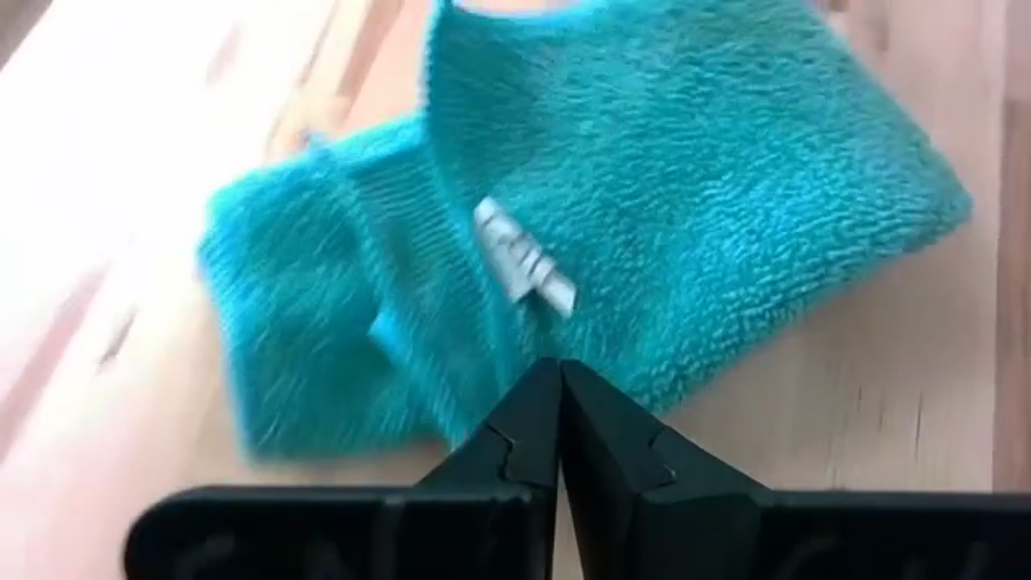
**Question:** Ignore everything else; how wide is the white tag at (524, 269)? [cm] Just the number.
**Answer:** 1.3

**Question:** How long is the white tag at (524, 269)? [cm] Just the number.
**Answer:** 3.4

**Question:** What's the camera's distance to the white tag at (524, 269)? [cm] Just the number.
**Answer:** 12.2

